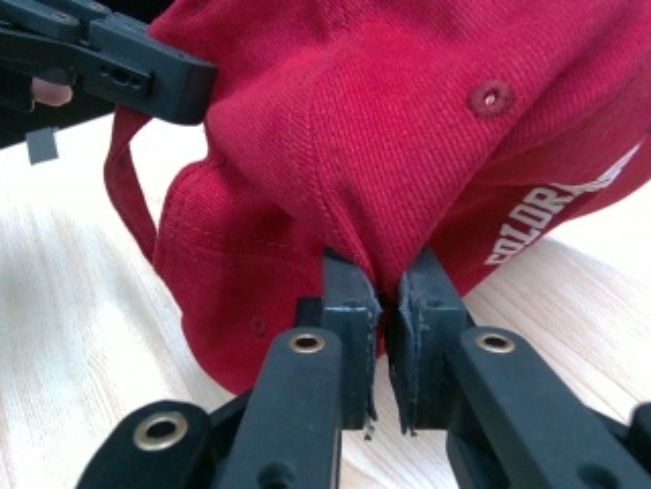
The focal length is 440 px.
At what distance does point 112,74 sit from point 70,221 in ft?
0.636

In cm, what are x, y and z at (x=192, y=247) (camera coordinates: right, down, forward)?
(-3.8, 0.1, 12.7)

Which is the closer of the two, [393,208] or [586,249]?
[393,208]

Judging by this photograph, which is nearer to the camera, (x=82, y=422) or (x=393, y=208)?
(x=393, y=208)

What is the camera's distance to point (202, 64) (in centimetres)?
14.6

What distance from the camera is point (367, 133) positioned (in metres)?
0.079

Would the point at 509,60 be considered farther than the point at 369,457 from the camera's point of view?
No

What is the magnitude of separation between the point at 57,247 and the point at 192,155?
0.117m

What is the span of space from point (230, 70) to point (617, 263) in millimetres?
250

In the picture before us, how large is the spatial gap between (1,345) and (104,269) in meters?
0.064

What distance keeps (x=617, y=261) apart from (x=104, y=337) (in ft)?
0.990

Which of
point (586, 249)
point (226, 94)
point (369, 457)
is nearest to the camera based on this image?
point (226, 94)

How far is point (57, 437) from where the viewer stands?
0.204 metres

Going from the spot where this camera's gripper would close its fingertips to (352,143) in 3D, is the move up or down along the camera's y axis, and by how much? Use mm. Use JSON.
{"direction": "up", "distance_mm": 27}

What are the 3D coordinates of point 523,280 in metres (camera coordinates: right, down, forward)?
(0.117, 0.021, 0.257)

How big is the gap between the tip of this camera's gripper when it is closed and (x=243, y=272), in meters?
0.036

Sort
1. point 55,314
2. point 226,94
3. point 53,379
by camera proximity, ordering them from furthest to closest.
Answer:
point 55,314 > point 53,379 > point 226,94

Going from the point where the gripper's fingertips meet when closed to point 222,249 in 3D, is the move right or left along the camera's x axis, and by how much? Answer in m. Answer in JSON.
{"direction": "left", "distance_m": 0.039}

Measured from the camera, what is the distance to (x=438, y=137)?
0.243ft

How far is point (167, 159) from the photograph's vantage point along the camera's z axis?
1.135ft

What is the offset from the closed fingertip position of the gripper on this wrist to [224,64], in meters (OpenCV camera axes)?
(-0.045, -0.069, 0.036)

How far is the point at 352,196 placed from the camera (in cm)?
7.9

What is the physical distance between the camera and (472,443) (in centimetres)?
6.8

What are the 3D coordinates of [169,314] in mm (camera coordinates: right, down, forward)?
(-87, 39, 249)

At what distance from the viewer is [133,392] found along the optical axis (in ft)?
0.717

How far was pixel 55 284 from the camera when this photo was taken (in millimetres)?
266

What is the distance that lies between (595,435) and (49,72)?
0.553 ft
